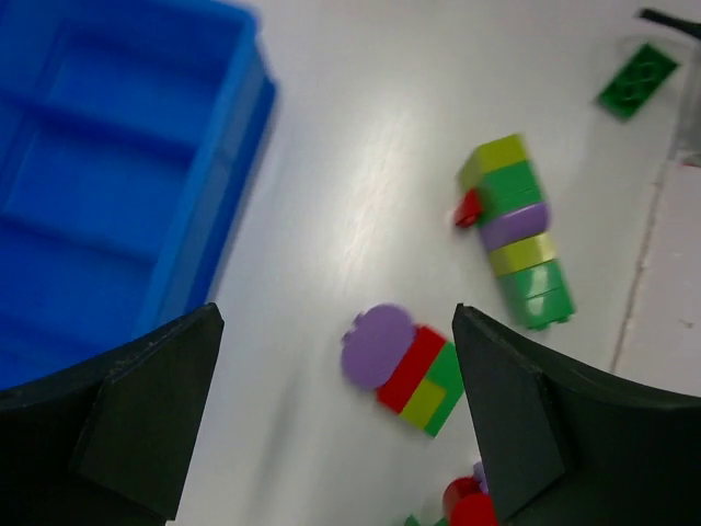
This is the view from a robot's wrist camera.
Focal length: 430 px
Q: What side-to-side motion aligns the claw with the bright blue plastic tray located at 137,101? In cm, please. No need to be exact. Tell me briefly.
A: 17 centimetres left or so.
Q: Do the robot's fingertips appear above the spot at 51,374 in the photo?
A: Yes.
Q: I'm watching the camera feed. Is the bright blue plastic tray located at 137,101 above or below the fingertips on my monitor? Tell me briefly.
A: The bright blue plastic tray located at 137,101 appears above the fingertips in the picture.
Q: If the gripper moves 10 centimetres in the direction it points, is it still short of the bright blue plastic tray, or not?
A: Yes.
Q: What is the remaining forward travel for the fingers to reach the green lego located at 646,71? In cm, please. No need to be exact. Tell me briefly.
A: Approx. 24 centimetres.
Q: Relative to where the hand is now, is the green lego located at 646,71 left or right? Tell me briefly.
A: It's right for the green lego located at 646,71.
